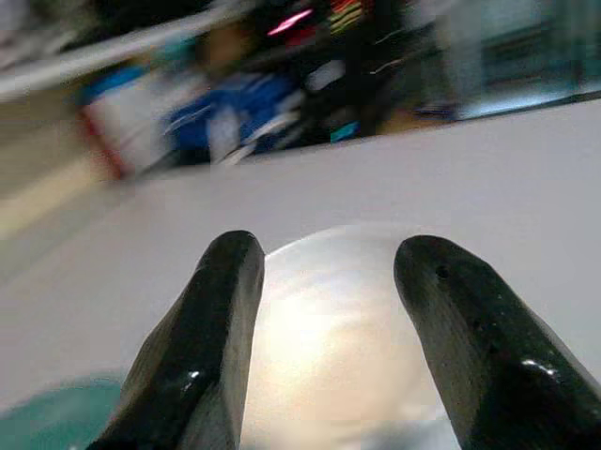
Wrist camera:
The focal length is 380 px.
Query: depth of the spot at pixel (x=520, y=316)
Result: Roughly 2.5 in
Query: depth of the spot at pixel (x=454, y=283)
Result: Roughly 2.9 in
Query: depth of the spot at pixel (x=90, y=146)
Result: Roughly 37.9 in
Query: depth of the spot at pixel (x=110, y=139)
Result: Roughly 36.6 in
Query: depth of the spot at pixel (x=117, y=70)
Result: Roughly 34.8 in
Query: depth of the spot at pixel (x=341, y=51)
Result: Roughly 34.9 in
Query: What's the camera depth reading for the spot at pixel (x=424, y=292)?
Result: Roughly 3.3 in
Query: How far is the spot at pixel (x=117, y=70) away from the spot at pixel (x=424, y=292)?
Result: Roughly 39.0 in
